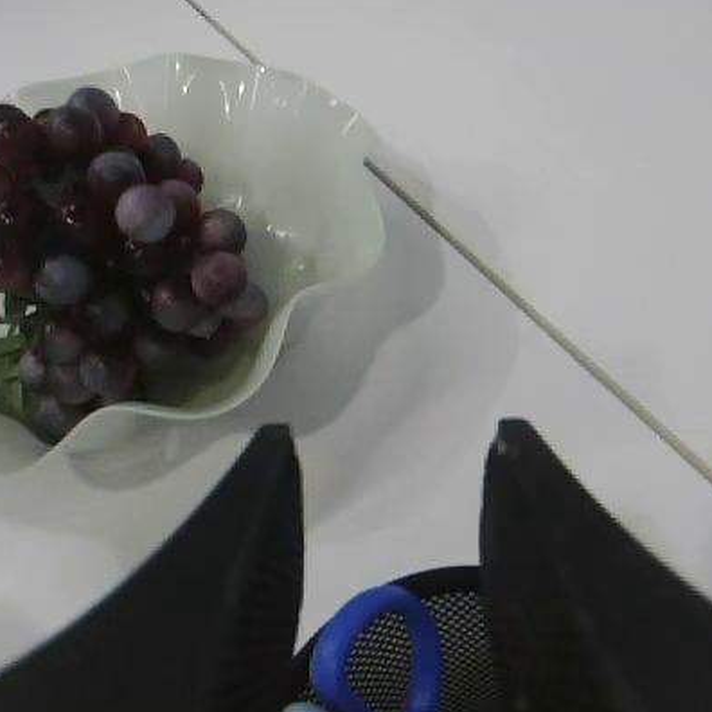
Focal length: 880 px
how much further forward from the jaw tips to the blue scissors handle near (374,599)
[cm] Just the number.
=> 3.0
What movement along the gripper's own three axes takes its tips to the pen holder near (450,576)? [cm] Just the number. Positive means right and down and forward.
=> [1.3, 5.8, 3.6]
Gripper pointing at the blue scissors handle near (374,599) with under 4 cm of offset from its axis? Answer yes or no.
=> no
